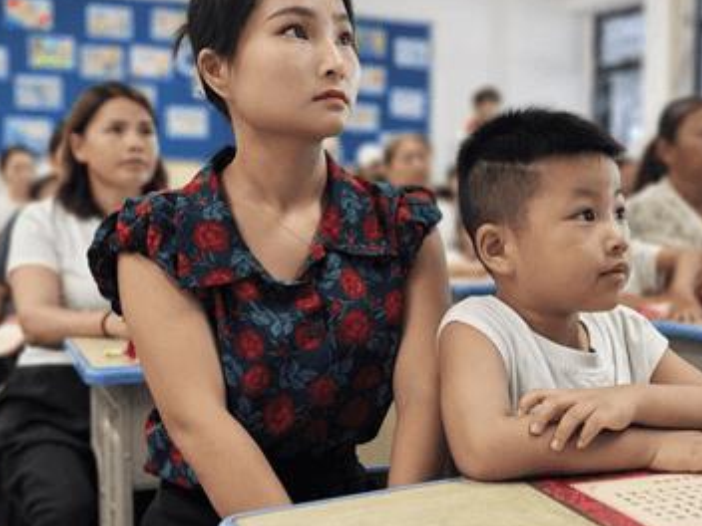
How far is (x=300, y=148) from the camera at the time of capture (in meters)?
1.18

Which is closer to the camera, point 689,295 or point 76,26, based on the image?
point 689,295

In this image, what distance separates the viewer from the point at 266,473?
3.55ft

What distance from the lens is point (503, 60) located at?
8717mm

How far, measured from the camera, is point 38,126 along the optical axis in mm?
7113

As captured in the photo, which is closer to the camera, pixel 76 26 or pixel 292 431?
pixel 292 431

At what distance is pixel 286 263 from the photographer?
117 centimetres

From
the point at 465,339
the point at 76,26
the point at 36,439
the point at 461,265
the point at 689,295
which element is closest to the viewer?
the point at 465,339

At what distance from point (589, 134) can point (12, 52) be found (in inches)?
258

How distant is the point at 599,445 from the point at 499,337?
0.56ft

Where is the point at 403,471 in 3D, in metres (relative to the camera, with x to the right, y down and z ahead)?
(0.06, 0.24, 1.12)

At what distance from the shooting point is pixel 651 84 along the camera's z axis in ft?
26.1

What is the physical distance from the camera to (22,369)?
2.07m

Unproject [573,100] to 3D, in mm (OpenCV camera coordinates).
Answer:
(2094, -1530, 9124)

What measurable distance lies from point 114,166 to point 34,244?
0.81 ft

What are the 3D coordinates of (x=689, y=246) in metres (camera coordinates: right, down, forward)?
(0.91, -0.05, 2.60)

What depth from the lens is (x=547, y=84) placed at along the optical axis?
8930mm

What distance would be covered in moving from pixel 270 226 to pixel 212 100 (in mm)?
196

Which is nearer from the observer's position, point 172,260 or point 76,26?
point 172,260

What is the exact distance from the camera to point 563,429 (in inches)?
36.8

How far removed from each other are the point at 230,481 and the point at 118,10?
667 centimetres

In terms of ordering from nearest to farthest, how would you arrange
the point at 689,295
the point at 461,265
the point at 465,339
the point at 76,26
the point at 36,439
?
the point at 465,339, the point at 36,439, the point at 689,295, the point at 461,265, the point at 76,26

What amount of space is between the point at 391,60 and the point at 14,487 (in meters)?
6.73
